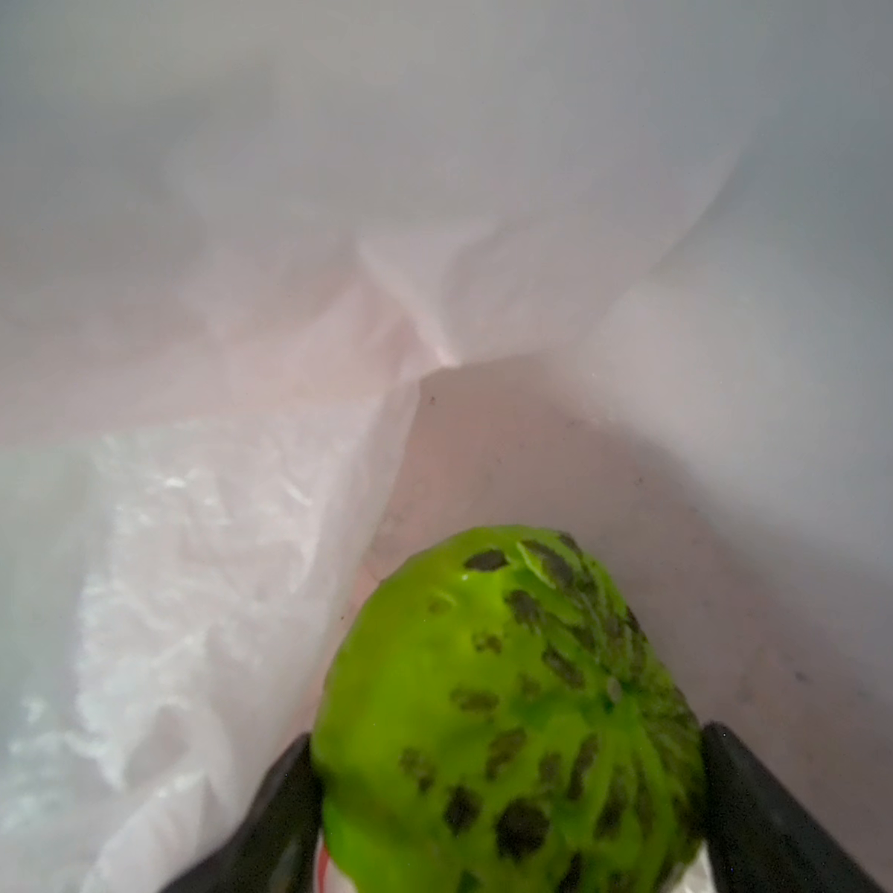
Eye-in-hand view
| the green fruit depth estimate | 69 millimeters |
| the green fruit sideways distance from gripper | Right by 1 millimeter |
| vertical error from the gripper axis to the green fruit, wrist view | Up by 24 millimeters |
